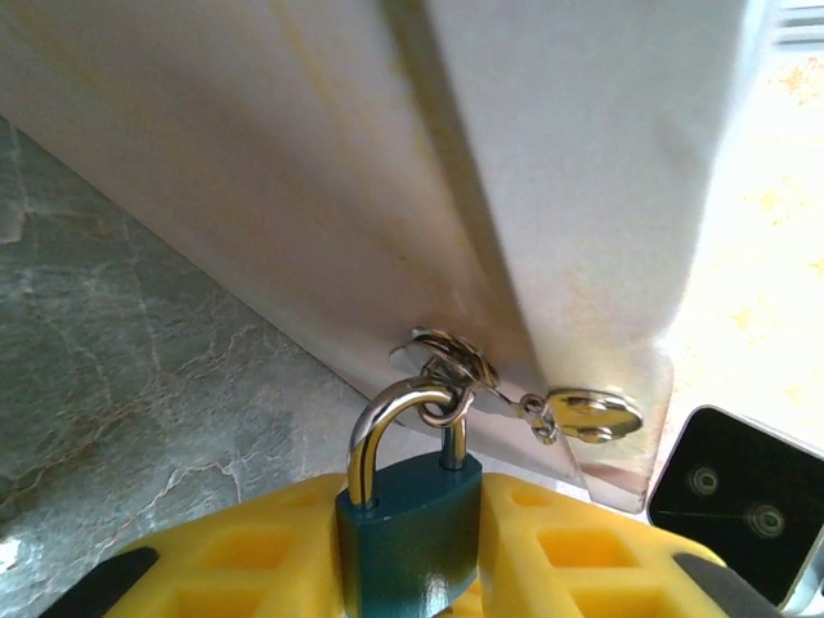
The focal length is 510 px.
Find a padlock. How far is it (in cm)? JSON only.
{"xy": [410, 514], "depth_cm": 7.6}
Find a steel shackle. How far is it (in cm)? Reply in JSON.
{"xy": [416, 392], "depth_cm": 7.6}
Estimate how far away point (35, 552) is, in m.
0.084
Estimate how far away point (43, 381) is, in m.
0.079
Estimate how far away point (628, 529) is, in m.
0.070
